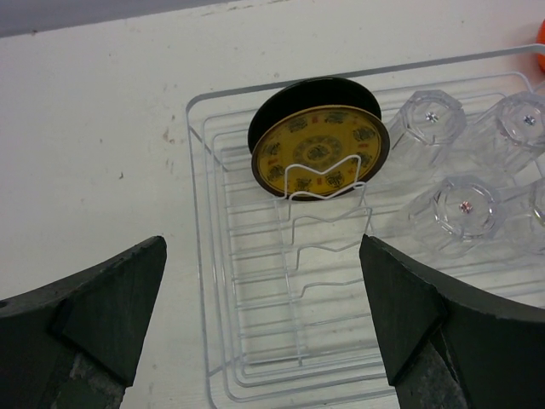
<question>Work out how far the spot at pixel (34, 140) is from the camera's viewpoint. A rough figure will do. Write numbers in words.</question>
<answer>forty-seven centimetres</answer>
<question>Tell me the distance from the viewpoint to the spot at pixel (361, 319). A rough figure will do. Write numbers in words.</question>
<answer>thirty-eight centimetres</answer>
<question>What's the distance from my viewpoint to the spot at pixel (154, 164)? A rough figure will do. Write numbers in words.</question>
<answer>forty-five centimetres</answer>
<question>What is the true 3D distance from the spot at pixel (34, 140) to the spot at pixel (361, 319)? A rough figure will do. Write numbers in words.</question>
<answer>fifty-one centimetres</answer>
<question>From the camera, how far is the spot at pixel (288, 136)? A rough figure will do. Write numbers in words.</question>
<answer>thirty-four centimetres</answer>
